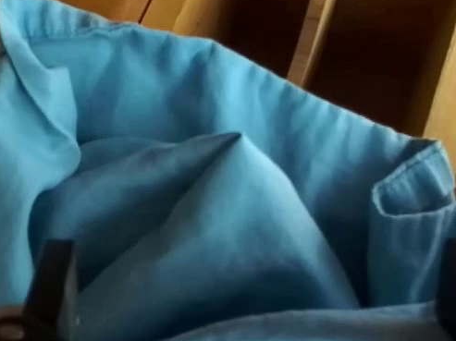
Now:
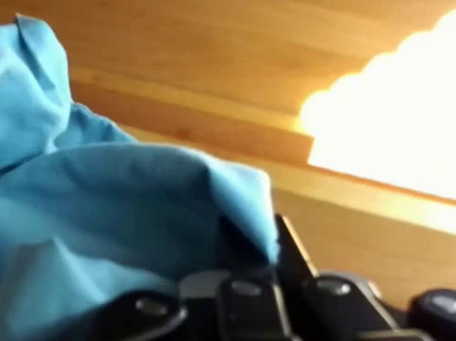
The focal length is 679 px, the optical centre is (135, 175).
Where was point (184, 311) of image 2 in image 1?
on the gripper
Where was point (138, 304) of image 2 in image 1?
on the gripper
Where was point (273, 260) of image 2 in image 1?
on the gripper
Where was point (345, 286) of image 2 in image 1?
on the gripper
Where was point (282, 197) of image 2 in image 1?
out of view
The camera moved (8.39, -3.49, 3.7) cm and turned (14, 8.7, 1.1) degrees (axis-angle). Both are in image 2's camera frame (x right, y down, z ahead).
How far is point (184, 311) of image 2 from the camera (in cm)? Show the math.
In image 1: it moves with the camera, so can't triangulate
Estimated depth: about 12.2 cm
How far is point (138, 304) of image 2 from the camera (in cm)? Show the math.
In image 1: it moves with the camera, so can't triangulate
Estimated depth: about 11.9 cm
